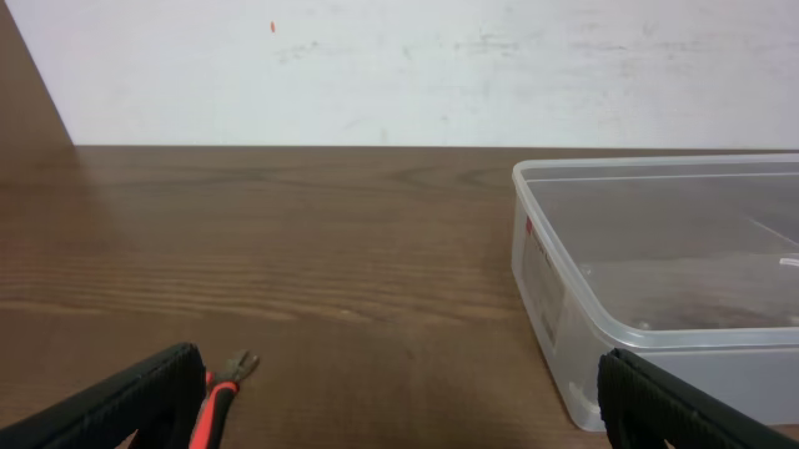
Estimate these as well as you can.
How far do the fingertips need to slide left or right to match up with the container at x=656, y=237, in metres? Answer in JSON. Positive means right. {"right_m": 0.231}
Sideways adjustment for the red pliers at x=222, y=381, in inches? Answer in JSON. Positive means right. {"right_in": -4.7}
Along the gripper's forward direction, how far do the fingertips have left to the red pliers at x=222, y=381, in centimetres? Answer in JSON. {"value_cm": 12.5}
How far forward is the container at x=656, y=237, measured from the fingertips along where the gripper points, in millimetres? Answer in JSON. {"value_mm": 254}
